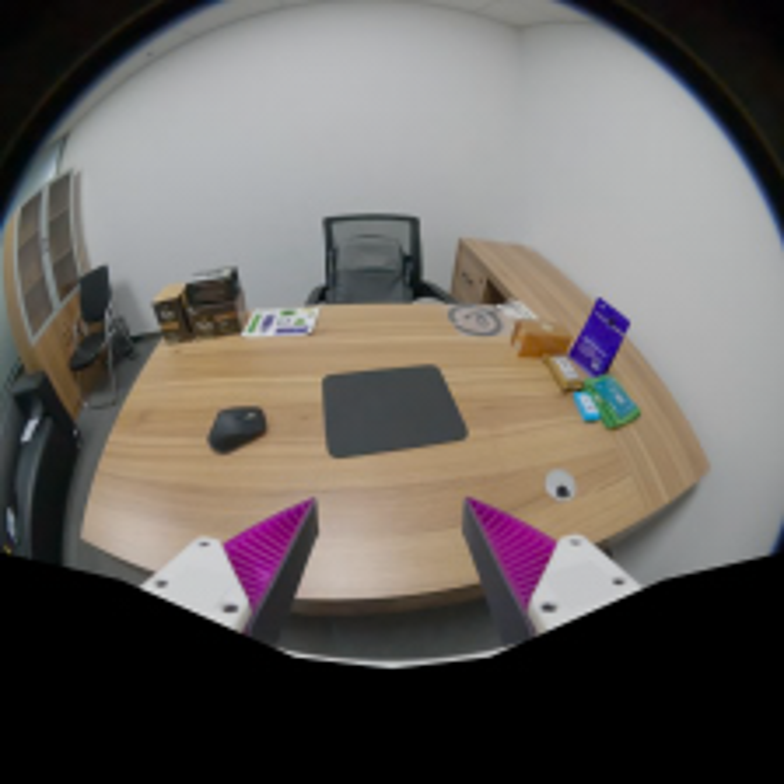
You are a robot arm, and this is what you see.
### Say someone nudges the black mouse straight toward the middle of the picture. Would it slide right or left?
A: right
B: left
A

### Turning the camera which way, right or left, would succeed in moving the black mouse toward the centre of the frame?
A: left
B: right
A

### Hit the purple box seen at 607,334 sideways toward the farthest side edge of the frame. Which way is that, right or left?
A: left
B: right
A

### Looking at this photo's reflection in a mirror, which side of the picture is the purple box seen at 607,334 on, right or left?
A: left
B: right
A

